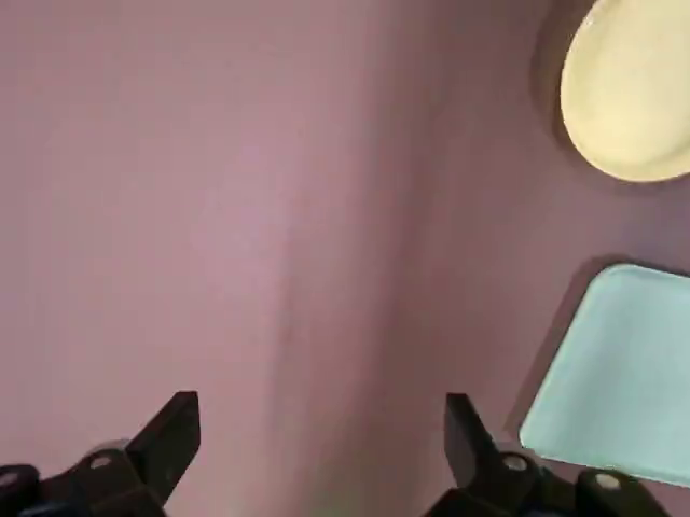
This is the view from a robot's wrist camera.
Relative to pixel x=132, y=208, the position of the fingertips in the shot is lower.
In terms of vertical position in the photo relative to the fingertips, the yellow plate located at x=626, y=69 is further up.
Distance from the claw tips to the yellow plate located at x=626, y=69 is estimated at 410 mm.
